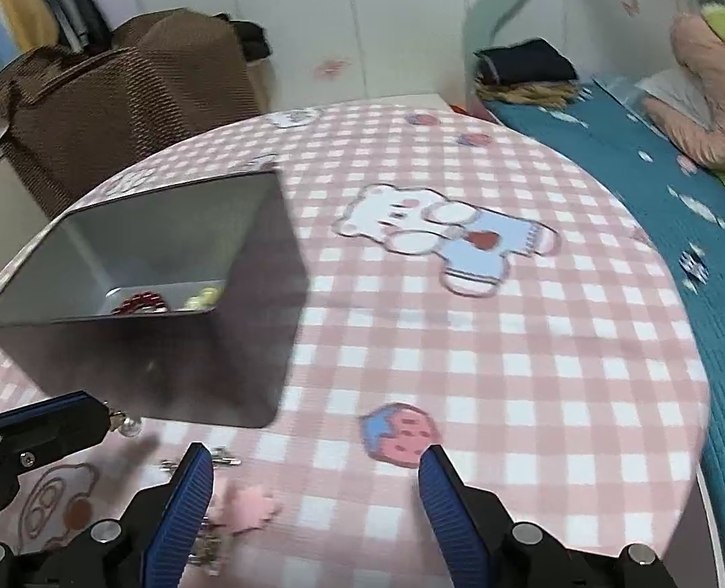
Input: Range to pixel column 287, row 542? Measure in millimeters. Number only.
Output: 125
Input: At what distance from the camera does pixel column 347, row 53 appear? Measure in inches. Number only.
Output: 52.2
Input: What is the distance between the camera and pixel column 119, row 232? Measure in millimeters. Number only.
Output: 211
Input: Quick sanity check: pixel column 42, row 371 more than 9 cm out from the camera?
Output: yes
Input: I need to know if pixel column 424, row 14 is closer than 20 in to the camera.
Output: no
